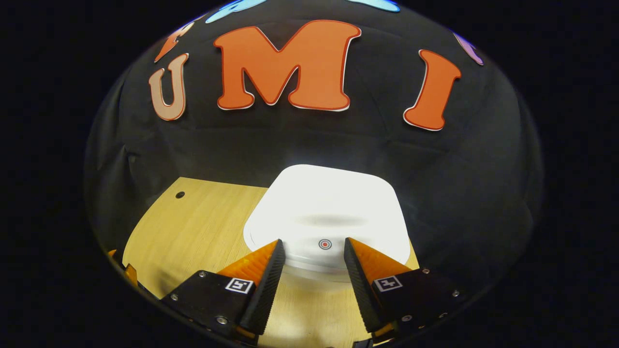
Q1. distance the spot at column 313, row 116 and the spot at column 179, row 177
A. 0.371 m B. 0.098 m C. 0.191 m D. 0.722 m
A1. D.

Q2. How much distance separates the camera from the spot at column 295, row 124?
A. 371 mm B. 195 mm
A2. A.

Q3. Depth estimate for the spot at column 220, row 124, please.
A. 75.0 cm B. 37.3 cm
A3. B.

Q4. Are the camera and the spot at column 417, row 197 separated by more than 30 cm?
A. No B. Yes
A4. B.

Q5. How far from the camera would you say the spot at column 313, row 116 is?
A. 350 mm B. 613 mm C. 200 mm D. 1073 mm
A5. A.

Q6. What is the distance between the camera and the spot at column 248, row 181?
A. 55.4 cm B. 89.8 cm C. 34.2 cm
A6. A.

